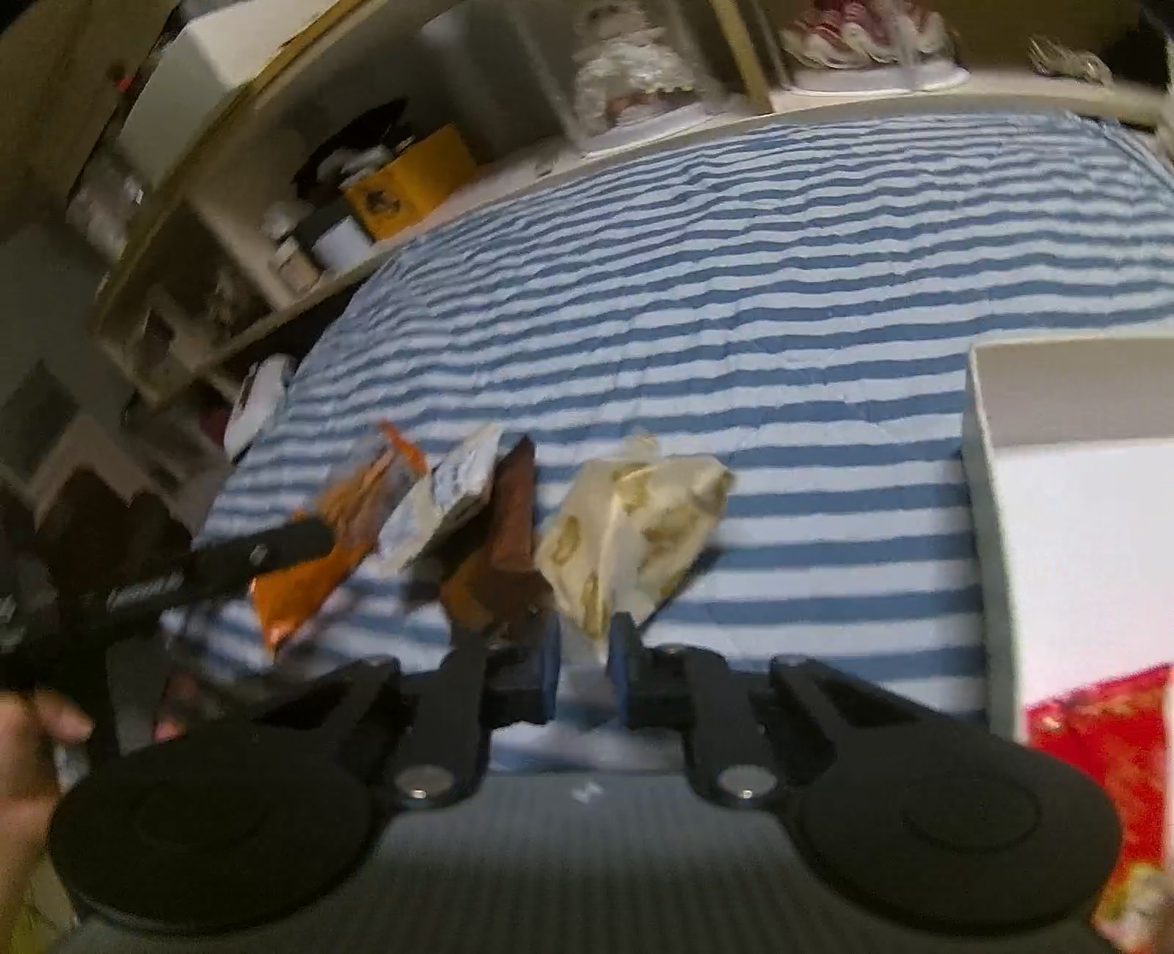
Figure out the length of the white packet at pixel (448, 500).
Roughly 0.073 m.

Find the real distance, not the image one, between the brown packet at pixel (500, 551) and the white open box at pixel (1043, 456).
My estimate is 0.217 m.

